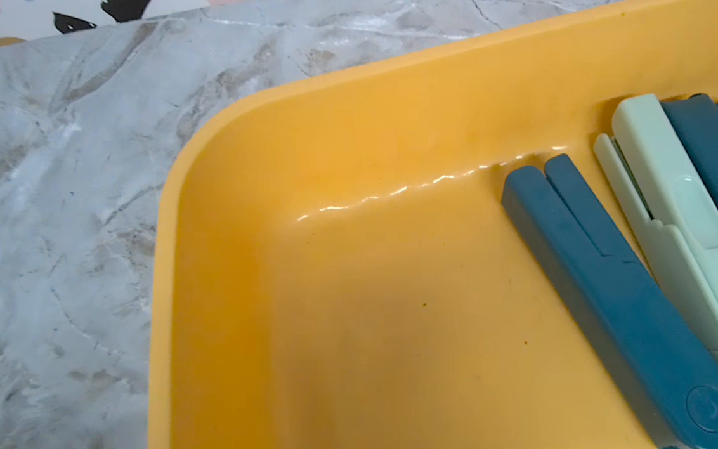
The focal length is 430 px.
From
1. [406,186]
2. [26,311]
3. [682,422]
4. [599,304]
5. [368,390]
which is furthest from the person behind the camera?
[26,311]

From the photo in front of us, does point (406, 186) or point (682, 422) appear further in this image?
point (406, 186)

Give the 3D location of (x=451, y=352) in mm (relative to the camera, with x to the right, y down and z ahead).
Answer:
(44, 57, 191)

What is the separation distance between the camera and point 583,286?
171 mm

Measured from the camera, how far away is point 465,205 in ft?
0.73

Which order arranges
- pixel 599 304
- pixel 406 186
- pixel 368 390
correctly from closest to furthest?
pixel 599 304 < pixel 368 390 < pixel 406 186

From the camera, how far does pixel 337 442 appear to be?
0.18 m

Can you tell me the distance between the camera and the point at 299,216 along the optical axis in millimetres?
233

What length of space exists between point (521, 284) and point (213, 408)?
5.59 inches

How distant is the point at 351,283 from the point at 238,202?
0.208 feet

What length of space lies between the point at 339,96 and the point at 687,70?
17.7 centimetres

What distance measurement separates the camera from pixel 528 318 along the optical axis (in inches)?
7.52

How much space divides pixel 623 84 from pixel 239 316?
0.703ft

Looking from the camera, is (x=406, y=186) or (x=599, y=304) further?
(x=406, y=186)

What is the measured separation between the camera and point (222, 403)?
166 mm

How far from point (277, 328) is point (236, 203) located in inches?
2.29

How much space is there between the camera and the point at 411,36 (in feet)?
0.99

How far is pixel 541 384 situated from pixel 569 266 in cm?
5.2

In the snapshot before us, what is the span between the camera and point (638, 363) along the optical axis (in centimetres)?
15.0

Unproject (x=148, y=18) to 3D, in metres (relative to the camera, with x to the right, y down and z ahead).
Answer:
(-0.150, -0.140, 0.361)

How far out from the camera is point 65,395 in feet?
0.76

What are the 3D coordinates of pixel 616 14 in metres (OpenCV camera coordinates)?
(0.114, -0.087, 0.179)
